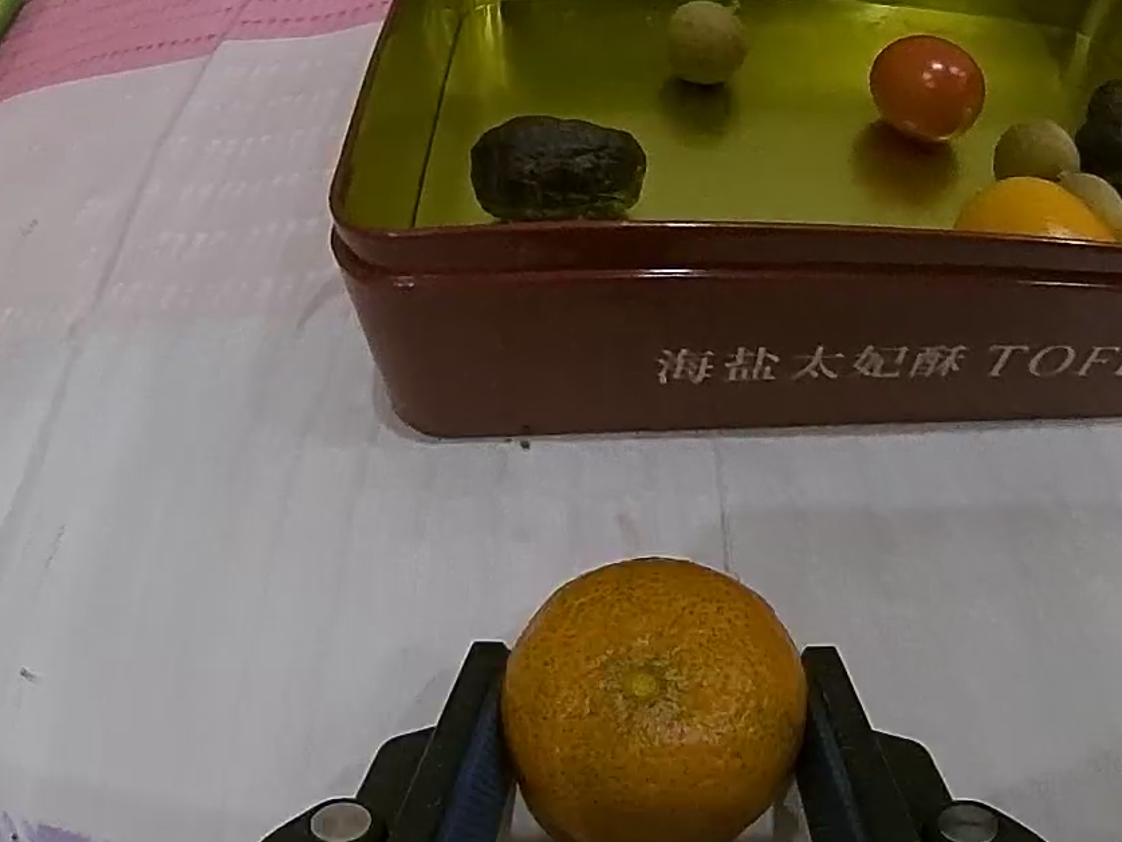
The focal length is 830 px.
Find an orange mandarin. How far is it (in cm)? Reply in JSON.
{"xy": [654, 724], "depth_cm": 9.1}
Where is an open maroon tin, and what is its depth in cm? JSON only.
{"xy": [916, 376], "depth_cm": 14.3}
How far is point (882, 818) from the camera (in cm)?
7.6
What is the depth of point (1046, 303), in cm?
12.7
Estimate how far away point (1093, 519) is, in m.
0.146
